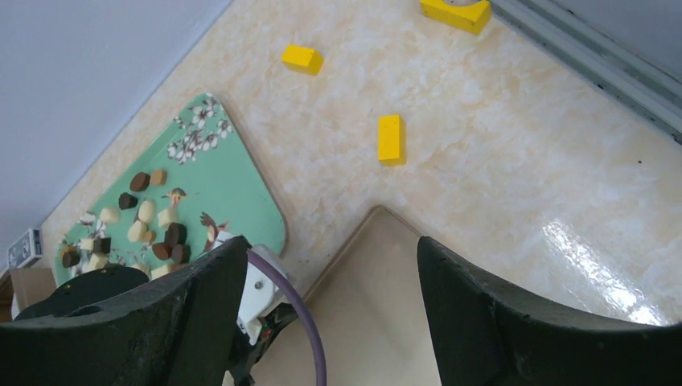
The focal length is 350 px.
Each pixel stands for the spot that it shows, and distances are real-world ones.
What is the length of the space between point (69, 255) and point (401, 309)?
23.67 inches

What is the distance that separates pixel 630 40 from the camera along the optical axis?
1.011 ft

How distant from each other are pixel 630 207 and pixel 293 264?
1.124ft

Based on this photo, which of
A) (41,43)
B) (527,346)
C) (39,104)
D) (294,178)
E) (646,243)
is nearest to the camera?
(527,346)

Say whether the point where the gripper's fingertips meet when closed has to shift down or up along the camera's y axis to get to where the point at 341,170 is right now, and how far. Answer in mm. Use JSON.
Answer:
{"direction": "up", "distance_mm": 50}

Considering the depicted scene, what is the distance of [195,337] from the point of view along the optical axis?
3.68 inches

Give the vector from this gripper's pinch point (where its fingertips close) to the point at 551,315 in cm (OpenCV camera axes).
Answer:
(4.6, 0.4, -7.9)

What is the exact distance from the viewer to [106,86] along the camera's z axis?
59.5 centimetres

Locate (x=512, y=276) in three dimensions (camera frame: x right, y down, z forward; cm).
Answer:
(16.0, 7.5, 32.3)

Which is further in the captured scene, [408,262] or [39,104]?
[39,104]

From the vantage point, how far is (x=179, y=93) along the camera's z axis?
59.4cm

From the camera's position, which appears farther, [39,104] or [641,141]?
[39,104]

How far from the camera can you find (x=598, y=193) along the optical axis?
30.6 centimetres

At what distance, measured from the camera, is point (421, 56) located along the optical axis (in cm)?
40.8

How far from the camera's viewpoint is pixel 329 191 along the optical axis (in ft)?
1.400

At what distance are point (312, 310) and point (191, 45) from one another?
0.502 m

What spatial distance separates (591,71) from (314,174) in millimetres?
309

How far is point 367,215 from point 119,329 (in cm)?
34.5

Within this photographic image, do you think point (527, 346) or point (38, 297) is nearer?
point (527, 346)

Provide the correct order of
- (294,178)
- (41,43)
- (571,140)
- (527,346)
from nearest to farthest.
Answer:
(527,346)
(571,140)
(294,178)
(41,43)

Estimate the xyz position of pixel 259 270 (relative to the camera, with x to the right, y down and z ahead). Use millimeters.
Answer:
(-59, 54, 249)

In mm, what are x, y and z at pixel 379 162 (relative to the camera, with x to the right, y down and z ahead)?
(44, -39, 406)

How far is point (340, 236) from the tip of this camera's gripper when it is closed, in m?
0.261

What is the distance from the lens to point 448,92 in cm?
38.5

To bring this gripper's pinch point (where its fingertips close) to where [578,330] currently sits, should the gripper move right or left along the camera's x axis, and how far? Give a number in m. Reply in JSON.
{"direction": "right", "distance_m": 0.039}

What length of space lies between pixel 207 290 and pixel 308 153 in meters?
0.359

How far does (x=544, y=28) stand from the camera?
353 millimetres
